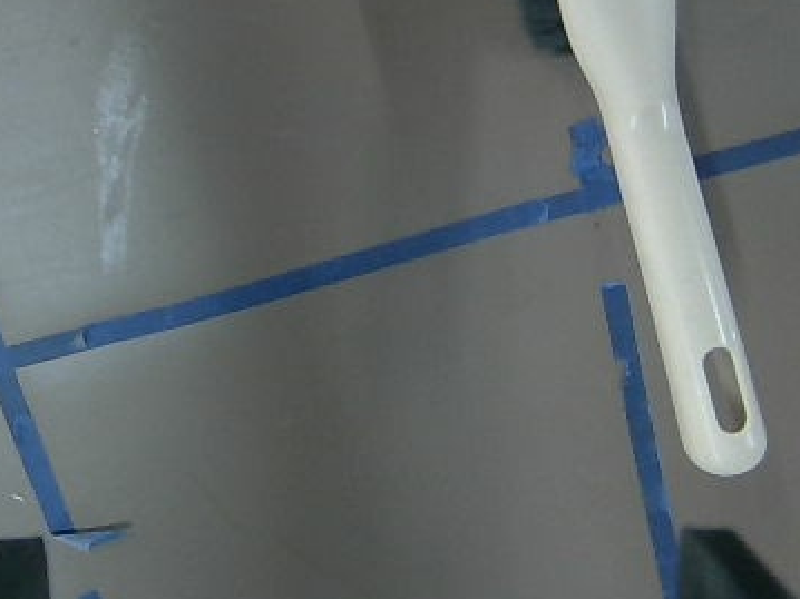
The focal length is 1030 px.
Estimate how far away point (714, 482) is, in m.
0.433
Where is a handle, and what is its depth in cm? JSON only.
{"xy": [707, 366], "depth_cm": 33.3}
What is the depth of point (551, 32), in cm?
37.9
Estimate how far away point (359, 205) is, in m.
0.394
